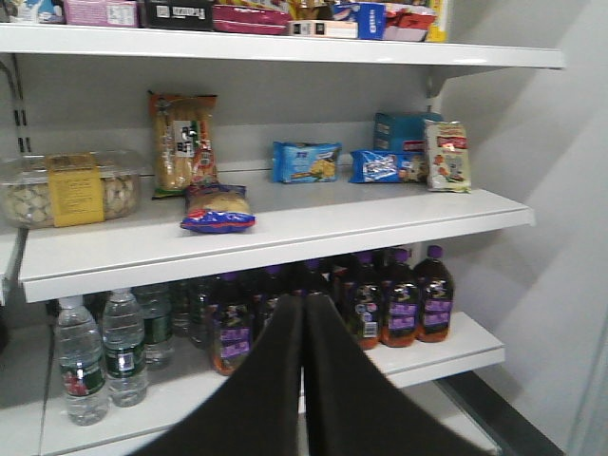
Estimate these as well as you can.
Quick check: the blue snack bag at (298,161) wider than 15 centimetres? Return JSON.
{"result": false}

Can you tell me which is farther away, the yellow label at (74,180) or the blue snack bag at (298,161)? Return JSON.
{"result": "blue snack bag"}

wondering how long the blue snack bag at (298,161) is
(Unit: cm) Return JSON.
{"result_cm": 14.1}

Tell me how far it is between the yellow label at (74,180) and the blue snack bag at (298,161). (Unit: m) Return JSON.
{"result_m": 0.445}

